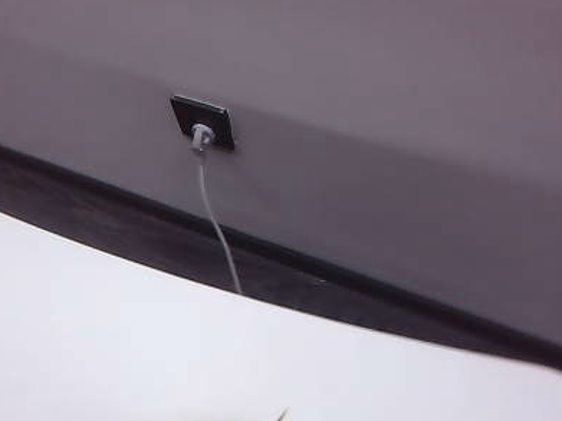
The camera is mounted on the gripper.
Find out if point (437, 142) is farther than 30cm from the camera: yes
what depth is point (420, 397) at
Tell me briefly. In camera coordinates, point (420, 397) has a depth of 39.2cm.
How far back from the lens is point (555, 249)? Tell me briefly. The picture puts point (555, 249) at a depth of 83.4cm.
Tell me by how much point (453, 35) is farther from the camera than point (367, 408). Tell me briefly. The extra depth of point (453, 35) over point (367, 408) is 23.5cm.
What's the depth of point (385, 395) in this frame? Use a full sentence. Seen from the camera, point (385, 395) lies at a depth of 39.5cm.
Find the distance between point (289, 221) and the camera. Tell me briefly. The estimated depth of point (289, 221) from the camera is 107.6cm.
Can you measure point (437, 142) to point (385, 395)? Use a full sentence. The segment joining point (437, 142) and point (385, 395) has a length of 42.7cm.
